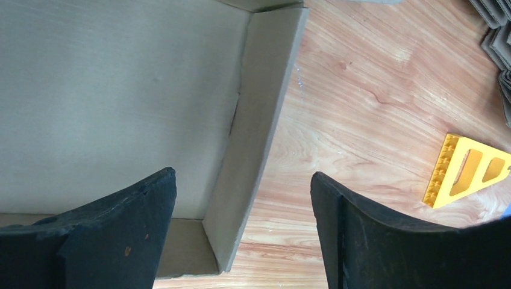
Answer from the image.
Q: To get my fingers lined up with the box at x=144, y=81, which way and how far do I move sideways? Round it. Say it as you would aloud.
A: Seven centimetres left.
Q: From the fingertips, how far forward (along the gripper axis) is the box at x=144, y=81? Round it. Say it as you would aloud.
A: Seven centimetres.
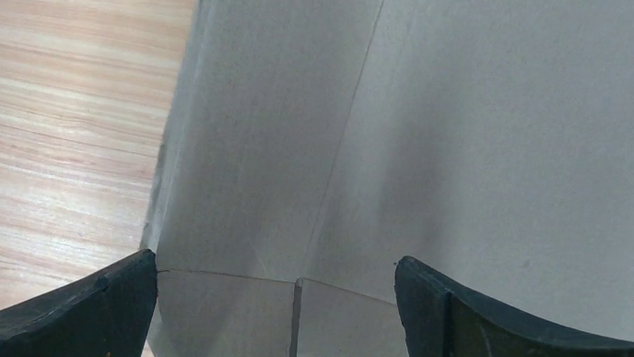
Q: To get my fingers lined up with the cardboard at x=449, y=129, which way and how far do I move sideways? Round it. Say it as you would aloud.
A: Seven centimetres right.
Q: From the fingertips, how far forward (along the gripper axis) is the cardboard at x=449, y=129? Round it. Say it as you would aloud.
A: Five centimetres.
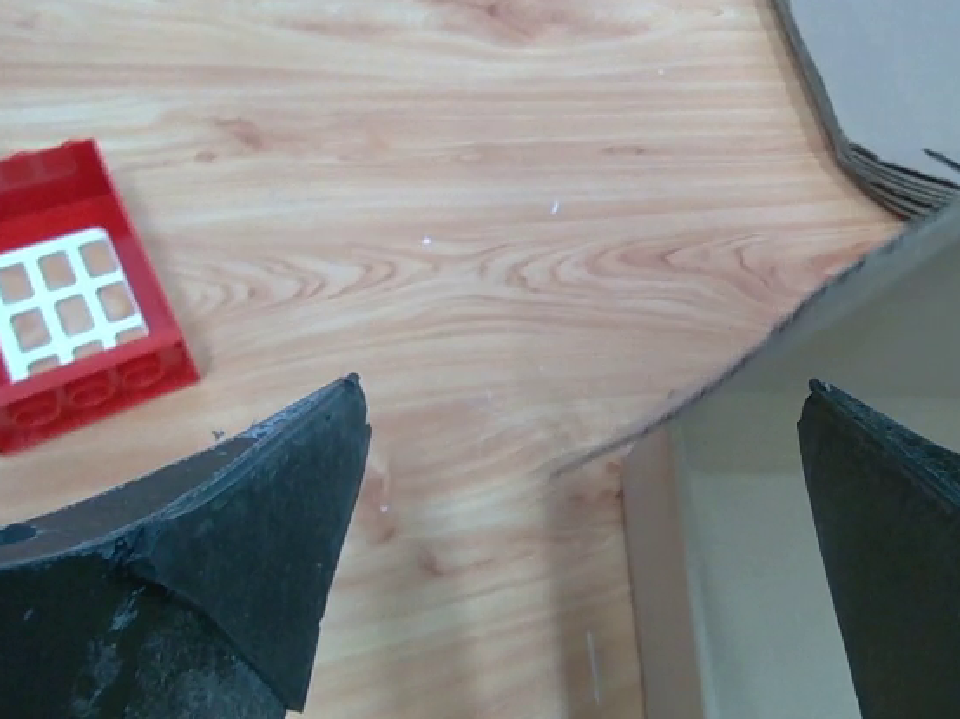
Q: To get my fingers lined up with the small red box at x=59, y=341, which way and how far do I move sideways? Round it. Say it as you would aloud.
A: Nineteen centimetres left.
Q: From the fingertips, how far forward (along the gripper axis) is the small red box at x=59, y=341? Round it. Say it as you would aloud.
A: Eight centimetres.
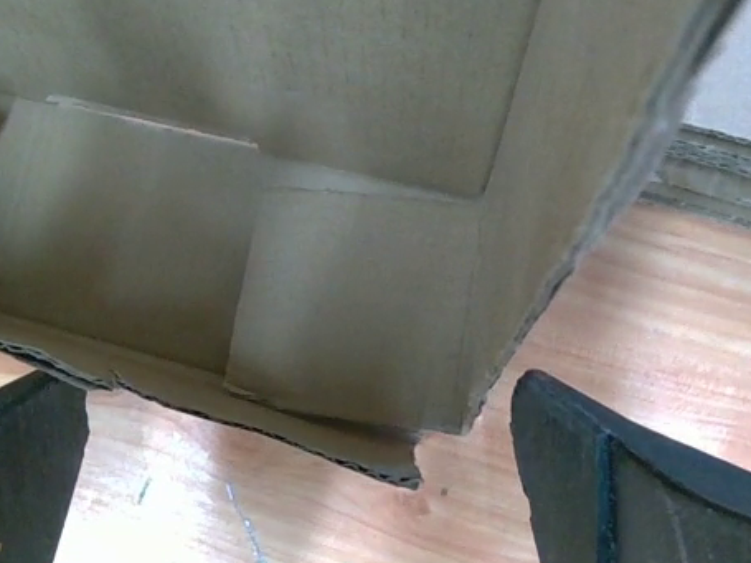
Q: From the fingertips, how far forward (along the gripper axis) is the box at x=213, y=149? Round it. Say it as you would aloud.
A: Seven centimetres.
